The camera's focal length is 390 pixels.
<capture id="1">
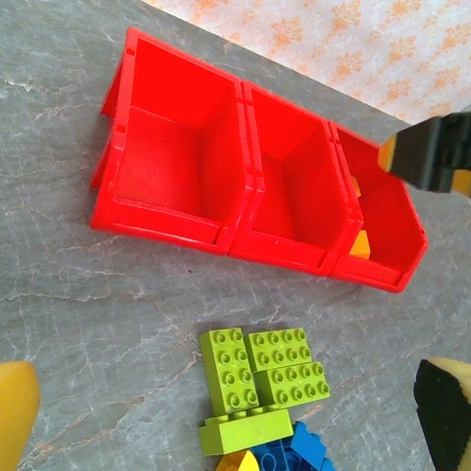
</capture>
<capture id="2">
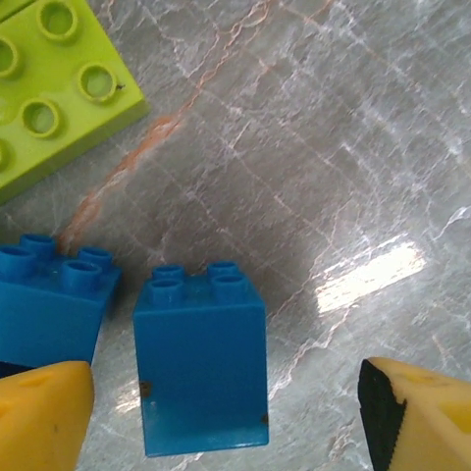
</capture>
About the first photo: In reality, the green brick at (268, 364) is 0.031 m wide.
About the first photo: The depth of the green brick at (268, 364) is 0.321 m.
